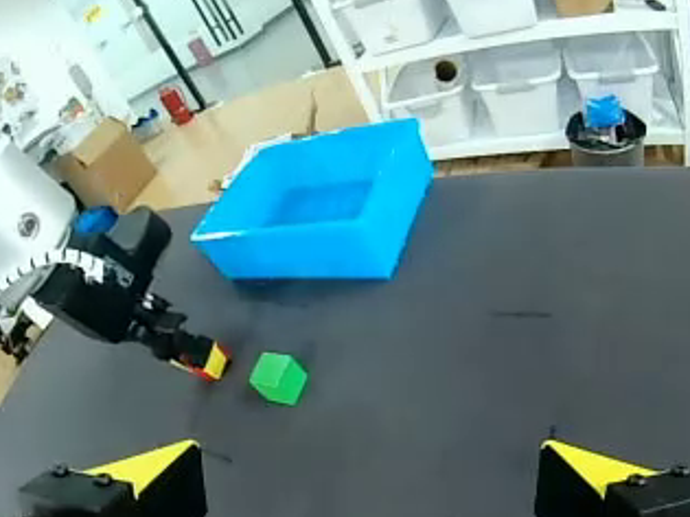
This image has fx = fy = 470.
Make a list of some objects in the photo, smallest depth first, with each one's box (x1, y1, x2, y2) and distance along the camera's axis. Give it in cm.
green cube: [250, 353, 307, 405], 35.0 cm
blue plastic bin: [191, 118, 434, 280], 52.7 cm
black trash can: [565, 112, 646, 166], 116.0 cm
clear plastic storage box: [563, 33, 659, 125], 125.9 cm
clear plastic storage box: [471, 42, 563, 136], 136.0 cm
clear plastic storage box: [386, 59, 473, 149], 152.6 cm
brown cardboard box: [53, 118, 156, 212], 290.1 cm
red fire extinguisher: [160, 88, 193, 125], 365.8 cm

